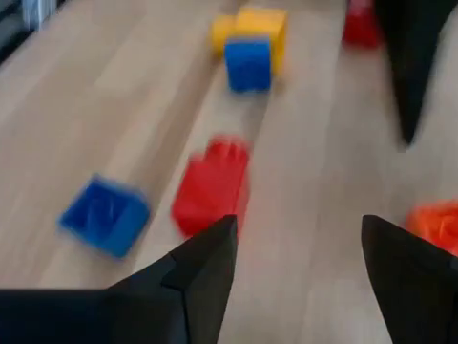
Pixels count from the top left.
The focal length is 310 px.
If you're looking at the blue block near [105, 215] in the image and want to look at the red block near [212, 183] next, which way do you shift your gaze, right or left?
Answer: right
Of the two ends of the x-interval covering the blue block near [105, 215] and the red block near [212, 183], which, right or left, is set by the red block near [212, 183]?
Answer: right
